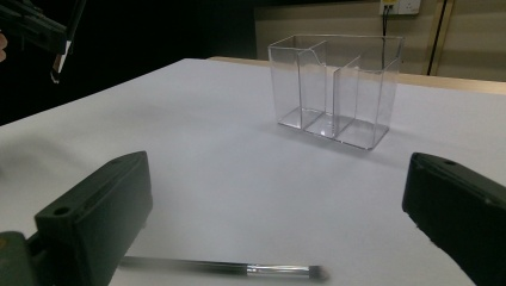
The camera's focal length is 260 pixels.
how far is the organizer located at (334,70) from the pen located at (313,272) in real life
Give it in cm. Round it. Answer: Straight line: 18 cm.
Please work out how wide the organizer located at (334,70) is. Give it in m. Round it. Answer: It measures about 0.13 m.
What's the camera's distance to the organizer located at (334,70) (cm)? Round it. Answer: It's roughly 25 cm from the lens.
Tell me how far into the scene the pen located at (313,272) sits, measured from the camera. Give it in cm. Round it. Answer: Roughly 17 cm.
